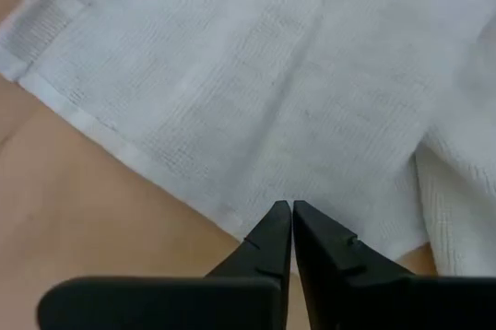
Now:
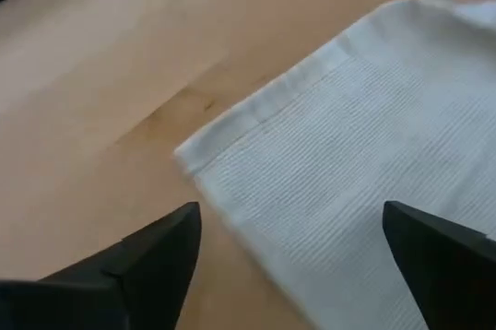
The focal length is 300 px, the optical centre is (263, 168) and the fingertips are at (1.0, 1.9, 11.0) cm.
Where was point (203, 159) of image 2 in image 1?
[23, 59]
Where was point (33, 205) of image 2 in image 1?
out of view
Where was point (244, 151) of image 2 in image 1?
[74, 43]
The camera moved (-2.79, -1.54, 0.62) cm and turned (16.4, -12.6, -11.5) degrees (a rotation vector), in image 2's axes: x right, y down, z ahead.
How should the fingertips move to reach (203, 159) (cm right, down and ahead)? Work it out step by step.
In image 1: (23, 59)
Lens distortion: small
With the camera's turn undone = (23, 59) rotated by (-16.4, 12.6, 11.5) degrees = (141, 126)
Shift in x = 141 - 203 = -62 px
Pixels from centre = 141 - 263 = -122 px
Depth = (focal length · move right - pixels from centre · move ahead) / shift = (300 · (-2.79) - (-122) · 0.62) / (-62) = (-837 - (-75.64)) / (-62) = -761.36 / (-62) = 12.3 cm
Right of the camera = (x - centre x) · depth / focal length = (203 - 263) · 12.3 / 300 = -2.5 cm
Down from the camera = (y - centre y) · depth / focal length = (159 - 168) · 12.3 / 300 = -0.4 cm
From the fingertips = (right, down, depth) - fingertips = (-2.5, -0.4, 12.3) - (1.0, 1.9, 11.0) = (-3.5, -2.3, 1.3) cm
Between the fingers? no
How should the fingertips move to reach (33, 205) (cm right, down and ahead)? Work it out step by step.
In image 1: out of view, so can't triangulate
Depth ≈ 11.3 cm
Right of the camera = (x - centre x) · depth / focal length = (33 - 263) · 11.3 / 300 = -8.7 cm
Down from the camera = (y - centre y) · depth / focal length = (205 - 168) · 11.3 / 300 = 1.4 cm
From the fingertips = (right, down, depth) - fingertips = (-8.7, 1.4, 11.3) - (1.0, 1.9, 11.0) = (-9.7, -0.5, 0.3) cm
Between the fingers? no
